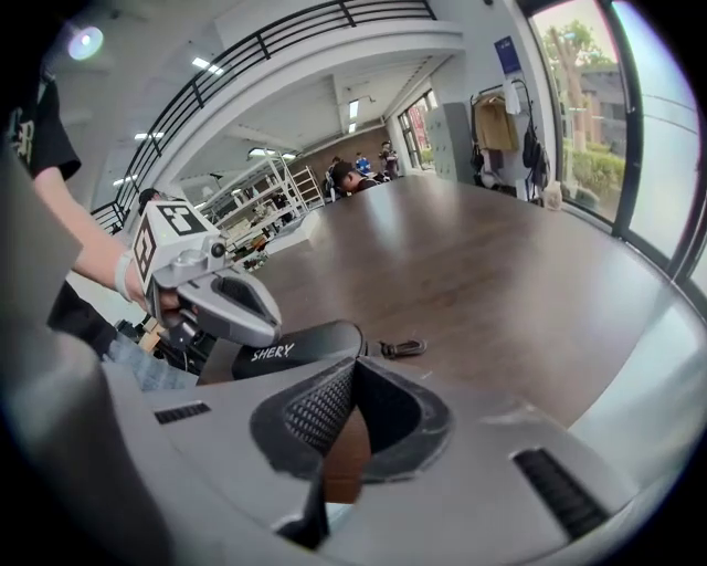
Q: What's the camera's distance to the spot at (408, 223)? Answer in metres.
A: 0.395 m
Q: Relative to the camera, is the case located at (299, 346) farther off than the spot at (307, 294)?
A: No
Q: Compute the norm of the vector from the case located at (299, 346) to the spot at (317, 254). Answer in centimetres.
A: 33.5 cm
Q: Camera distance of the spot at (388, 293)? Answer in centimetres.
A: 23.8 cm
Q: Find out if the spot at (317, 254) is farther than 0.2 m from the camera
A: Yes
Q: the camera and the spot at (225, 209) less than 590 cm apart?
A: Yes
